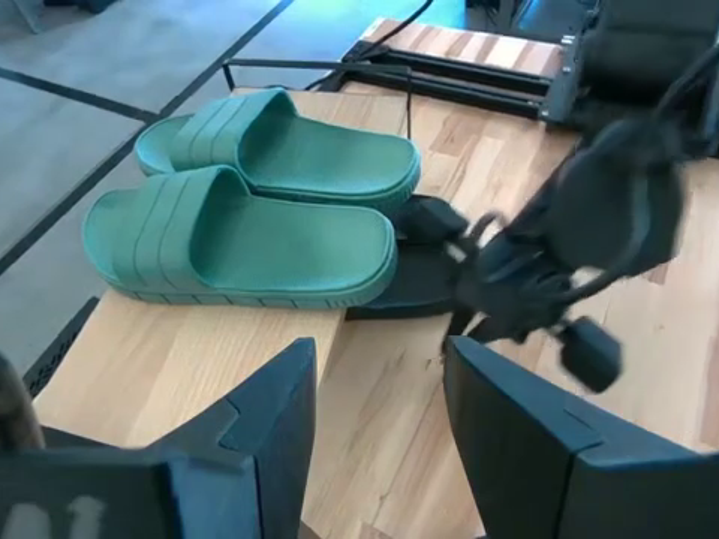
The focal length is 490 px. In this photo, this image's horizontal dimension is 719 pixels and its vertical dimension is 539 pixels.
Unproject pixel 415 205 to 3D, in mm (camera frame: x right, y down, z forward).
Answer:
(43, -50, 383)

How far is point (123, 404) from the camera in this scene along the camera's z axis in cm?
32.5

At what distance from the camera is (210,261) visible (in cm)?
36.0

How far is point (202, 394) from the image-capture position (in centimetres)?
32.5

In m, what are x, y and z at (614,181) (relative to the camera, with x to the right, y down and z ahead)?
(0.126, -0.043, 0.245)

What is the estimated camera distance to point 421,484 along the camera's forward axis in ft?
1.373

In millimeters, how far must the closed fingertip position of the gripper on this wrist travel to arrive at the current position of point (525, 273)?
209

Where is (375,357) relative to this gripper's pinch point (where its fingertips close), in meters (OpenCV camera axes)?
(0.010, 0.069, 0.384)

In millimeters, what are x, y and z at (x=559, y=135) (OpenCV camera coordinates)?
(275, -185, 679)

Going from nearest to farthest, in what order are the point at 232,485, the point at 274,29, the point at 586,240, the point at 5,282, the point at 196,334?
the point at 232,485 < the point at 586,240 < the point at 196,334 < the point at 5,282 < the point at 274,29

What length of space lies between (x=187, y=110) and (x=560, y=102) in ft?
6.809

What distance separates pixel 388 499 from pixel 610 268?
0.901 ft

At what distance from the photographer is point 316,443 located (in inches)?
17.57

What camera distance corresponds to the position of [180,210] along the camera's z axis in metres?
0.346

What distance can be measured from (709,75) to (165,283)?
0.359m

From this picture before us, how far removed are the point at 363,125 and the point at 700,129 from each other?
0.284 m

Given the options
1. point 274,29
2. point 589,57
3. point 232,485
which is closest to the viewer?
point 232,485

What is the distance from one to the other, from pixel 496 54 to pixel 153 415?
74.7 cm

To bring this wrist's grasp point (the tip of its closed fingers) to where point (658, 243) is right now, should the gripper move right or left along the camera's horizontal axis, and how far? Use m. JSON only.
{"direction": "right", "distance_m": 0.145}

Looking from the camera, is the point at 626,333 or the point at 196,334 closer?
the point at 196,334

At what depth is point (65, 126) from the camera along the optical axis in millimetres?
2362

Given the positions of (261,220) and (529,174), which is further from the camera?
(529,174)

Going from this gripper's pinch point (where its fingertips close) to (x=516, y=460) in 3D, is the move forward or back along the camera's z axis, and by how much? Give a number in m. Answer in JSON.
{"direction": "back", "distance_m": 0.037}

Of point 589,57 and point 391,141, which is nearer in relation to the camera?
point 589,57

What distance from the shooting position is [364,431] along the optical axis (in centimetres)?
44.9

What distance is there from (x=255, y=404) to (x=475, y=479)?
44 mm

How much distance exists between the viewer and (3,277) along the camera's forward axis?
70.98 inches
